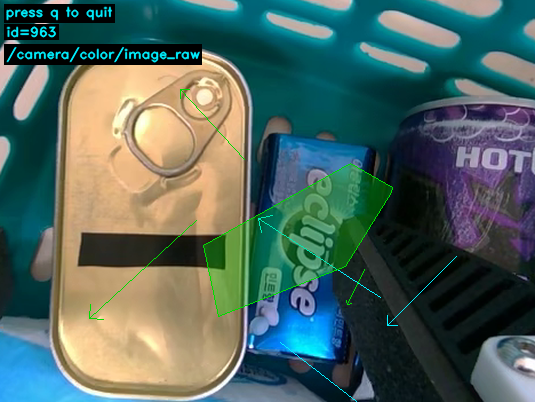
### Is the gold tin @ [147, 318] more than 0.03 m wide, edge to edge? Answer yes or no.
yes

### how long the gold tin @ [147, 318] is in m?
~0.102 m

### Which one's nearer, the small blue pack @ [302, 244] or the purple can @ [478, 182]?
the purple can

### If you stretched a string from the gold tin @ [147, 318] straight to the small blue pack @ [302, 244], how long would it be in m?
~0.060 m

